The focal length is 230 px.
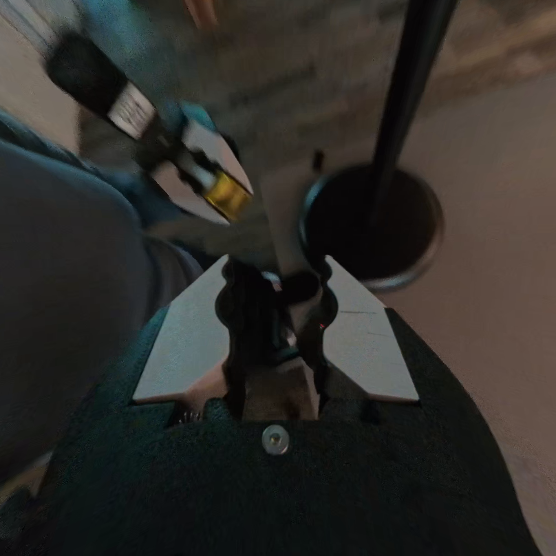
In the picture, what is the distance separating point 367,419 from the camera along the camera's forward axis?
0.07 meters

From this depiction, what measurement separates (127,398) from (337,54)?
2.24 metres

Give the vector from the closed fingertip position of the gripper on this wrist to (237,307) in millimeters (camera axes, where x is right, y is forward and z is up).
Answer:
(-61, 194, -57)

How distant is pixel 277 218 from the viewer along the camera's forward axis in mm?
479

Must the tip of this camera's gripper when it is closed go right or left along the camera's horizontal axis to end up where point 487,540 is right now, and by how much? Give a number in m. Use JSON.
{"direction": "right", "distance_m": 0.035}

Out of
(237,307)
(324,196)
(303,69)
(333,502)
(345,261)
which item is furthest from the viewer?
(303,69)

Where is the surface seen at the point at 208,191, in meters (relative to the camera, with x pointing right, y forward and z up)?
(-0.056, 0.187, 0.069)

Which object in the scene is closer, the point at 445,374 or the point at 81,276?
the point at 445,374

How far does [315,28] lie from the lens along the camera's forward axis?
169.6 centimetres

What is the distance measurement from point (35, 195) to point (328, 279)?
0.28 meters

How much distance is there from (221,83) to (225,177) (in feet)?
7.07

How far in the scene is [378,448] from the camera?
0.160 feet

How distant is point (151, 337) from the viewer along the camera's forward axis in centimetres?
8.0

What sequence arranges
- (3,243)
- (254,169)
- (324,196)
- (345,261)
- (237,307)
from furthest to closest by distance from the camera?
(254,169) > (324,196) > (345,261) > (237,307) > (3,243)

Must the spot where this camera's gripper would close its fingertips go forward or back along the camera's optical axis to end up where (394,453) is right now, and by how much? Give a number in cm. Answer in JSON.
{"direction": "back", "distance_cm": 10.5}

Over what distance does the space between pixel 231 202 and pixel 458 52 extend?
2109mm

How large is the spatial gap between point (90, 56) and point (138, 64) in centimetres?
274.7

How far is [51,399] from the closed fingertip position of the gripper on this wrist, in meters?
0.24

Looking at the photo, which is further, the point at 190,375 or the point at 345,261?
the point at 345,261

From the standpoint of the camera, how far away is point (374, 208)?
1.165 ft

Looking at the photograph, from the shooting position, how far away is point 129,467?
46mm

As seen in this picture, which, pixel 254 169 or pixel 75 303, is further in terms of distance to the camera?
pixel 254 169

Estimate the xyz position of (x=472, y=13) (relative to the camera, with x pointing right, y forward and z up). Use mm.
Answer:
(1206, 1446, 1642)

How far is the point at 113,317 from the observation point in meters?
0.27

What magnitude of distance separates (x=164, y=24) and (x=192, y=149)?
300.4cm

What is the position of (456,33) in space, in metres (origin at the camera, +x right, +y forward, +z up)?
(1.100, 1.439, 1.511)

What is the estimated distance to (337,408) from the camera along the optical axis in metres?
0.06
